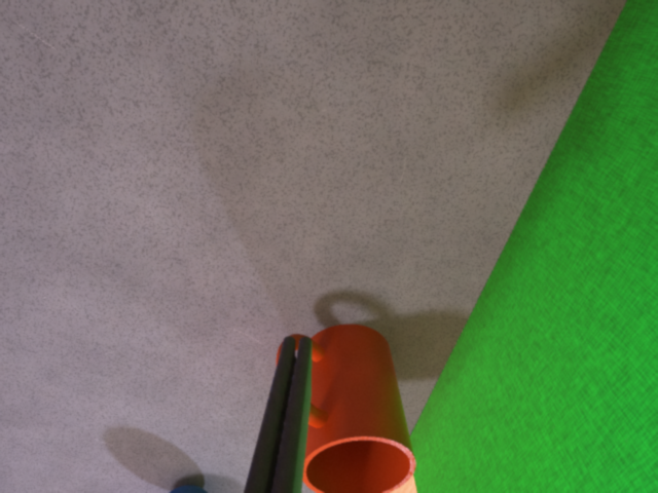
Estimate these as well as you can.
Depth estimate for the mug at (355,413), please. Reply in plain English. 23 centimetres.
How far from the camera would you say the point at (288,31) is? Reply in plain English. 19 centimetres, roughly.
Is the point at (142,325) less than 16 centimetres away from where the picture was taken? no
What depth would a depth sensor at the camera report for the point at (38,418)? Reply in plain English. Depth: 33 centimetres.
How far is the point at (590,15) from where the picture was taken? Reply in plain English. The depth is 19 centimetres.
the depth at the point at (174,363)? Reply in plain English. Roughly 30 centimetres from the viewpoint.
Give me the range from the camera to the point at (607,100). Reply in plain English. Estimated at 62 centimetres.
